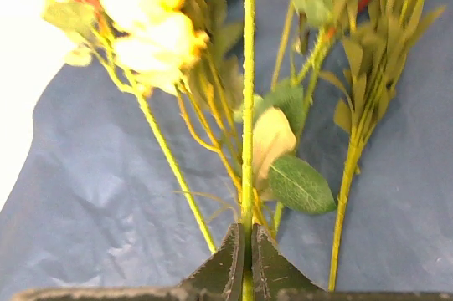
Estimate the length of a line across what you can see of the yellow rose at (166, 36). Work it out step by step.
Real span: about 4.9 cm
Edges: (140, 72), (183, 14)
Span in pixels = sqrt((183 - 140)^2 + (72 - 14)^2) = 72 px
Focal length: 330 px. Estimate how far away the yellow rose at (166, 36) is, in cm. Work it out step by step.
Distance = focal length * real span / span in pixels = 330 * 4.9 / 72 = 22.5 cm
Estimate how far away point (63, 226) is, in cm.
29.6
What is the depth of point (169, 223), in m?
0.263
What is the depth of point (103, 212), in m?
0.284
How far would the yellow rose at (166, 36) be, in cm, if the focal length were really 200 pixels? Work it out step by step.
Distance = focal length * real span / span in pixels = 200 * 4.9 / 72 = 13.6 cm
